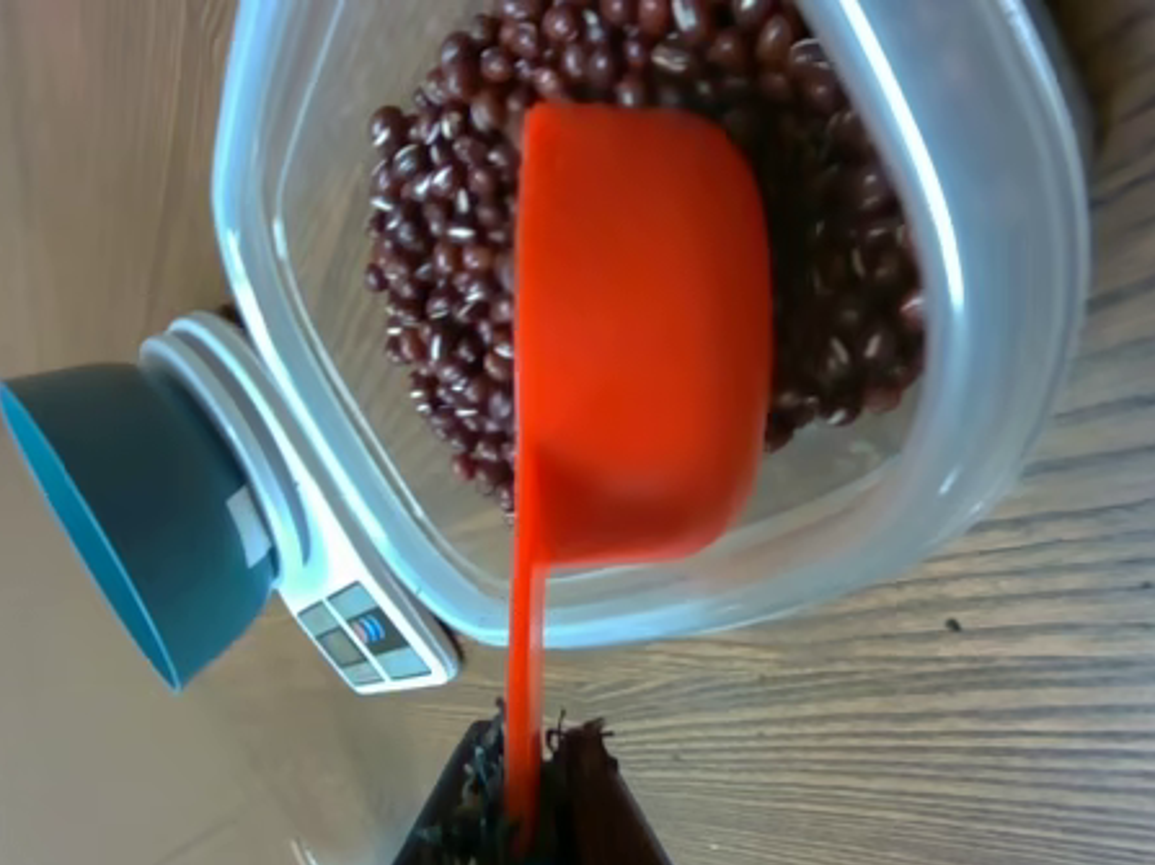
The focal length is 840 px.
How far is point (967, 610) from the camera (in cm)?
17.2
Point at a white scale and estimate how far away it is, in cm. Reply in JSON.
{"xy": [368, 623], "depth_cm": 40.9}
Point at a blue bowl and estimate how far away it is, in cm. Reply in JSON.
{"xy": [122, 447], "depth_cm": 34.4}
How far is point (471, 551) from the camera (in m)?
0.335
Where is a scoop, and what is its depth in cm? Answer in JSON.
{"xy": [644, 282], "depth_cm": 10.2}
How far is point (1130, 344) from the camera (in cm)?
12.8
